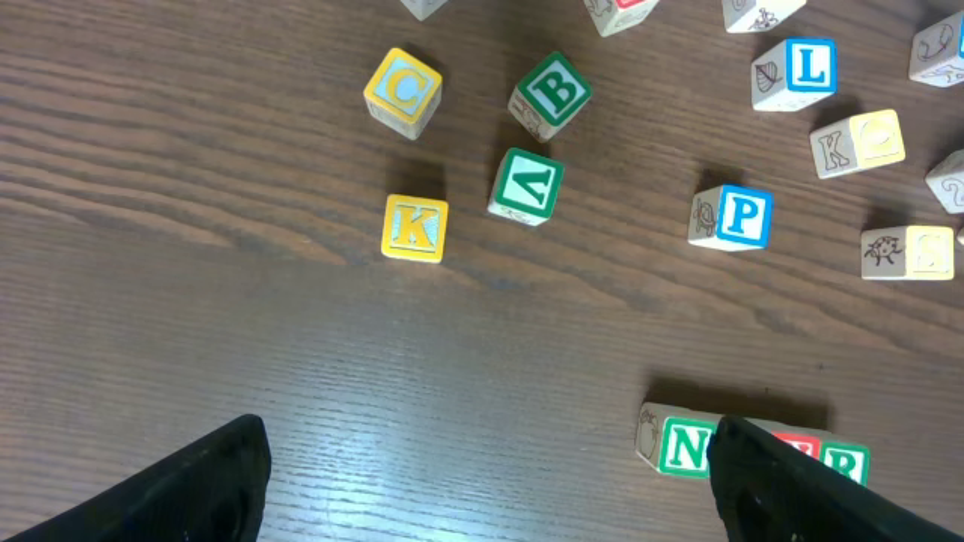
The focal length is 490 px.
> After swapping the wooden cube at pixel column 794, row 73 with the block at pixel column 402, row 91, is the block at pixel column 402, row 91 on the right or left side of the wooden cube at pixel column 794, row 73, as seen by the camera?
A: right
B: left
A
> Sweeping upward from the bottom border of the picture, would the yellow-topped cube at pixel column 416, row 216 be reached after the wooden cube at pixel column 794, row 73?
A: yes
B: no
B
> If you're looking at the wooden cube at pixel column 794, row 73 in the image and want to look at the yellow-topped cube at pixel column 416, row 216 next, which way do you shift your gaze, left or right?
A: right
B: left
B
> Suppose you tipped the photo onto its side so its top edge faced right. Which of the block at pixel column 402, row 91 or the yellow-topped cube at pixel column 416, row 216 would sit nearer the right edge?
A: the yellow-topped cube
B: the block
B
